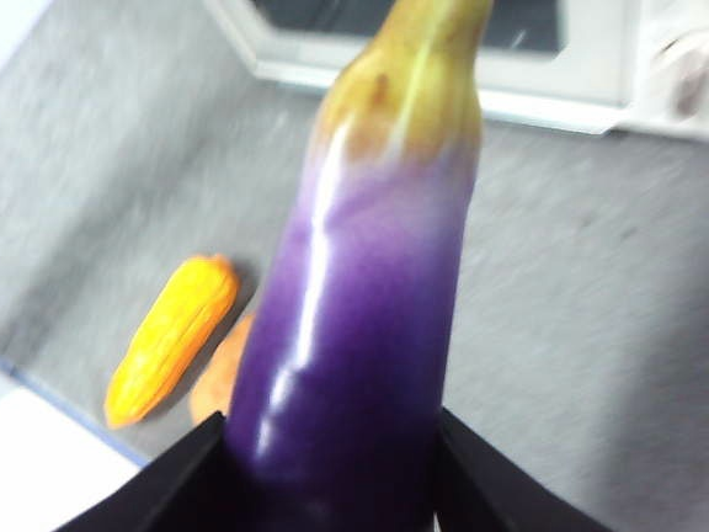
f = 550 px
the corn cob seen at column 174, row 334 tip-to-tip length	14.3 cm
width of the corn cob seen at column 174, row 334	4.4 cm
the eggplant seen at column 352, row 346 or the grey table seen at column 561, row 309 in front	the eggplant
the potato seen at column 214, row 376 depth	34.2 cm
